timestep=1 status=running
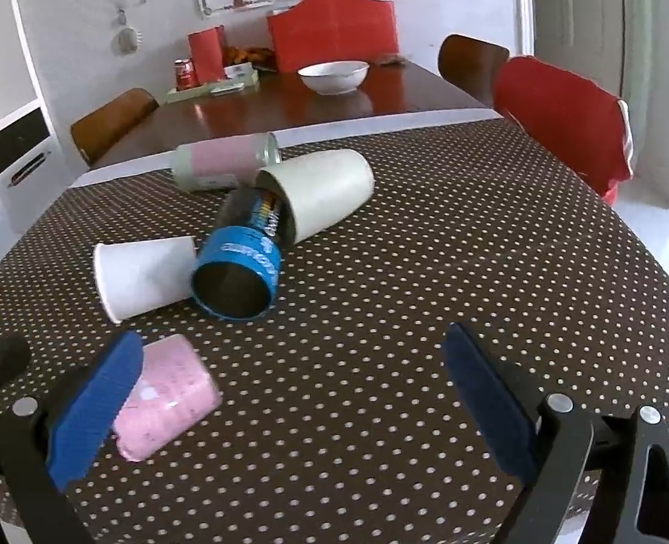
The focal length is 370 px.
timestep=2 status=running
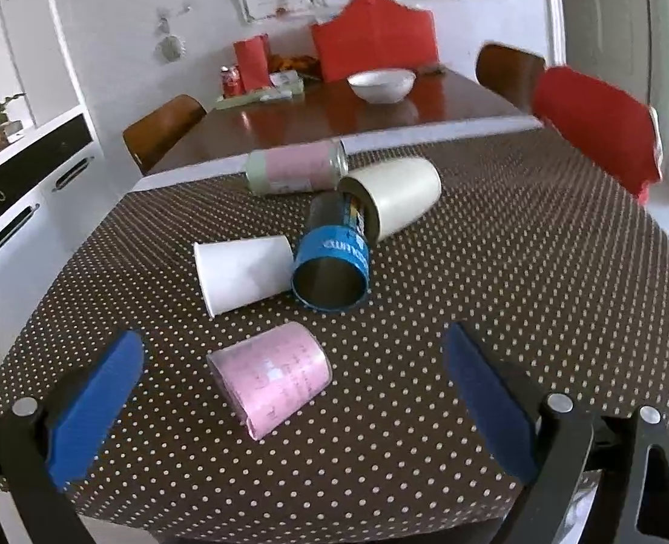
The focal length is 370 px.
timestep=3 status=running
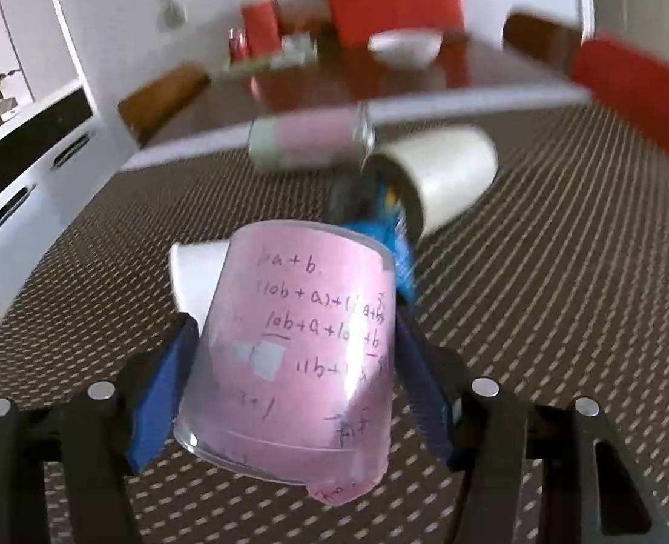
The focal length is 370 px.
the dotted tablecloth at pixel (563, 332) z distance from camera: 8.5 inches
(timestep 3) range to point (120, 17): 40.2 inches
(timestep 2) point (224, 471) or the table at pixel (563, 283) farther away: the table at pixel (563, 283)
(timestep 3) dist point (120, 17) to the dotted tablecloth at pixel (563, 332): 64.1 inches
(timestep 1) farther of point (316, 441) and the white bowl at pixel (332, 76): the white bowl at pixel (332, 76)
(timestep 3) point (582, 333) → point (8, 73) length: 70.2 inches
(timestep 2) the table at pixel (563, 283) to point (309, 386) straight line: 10.0 inches
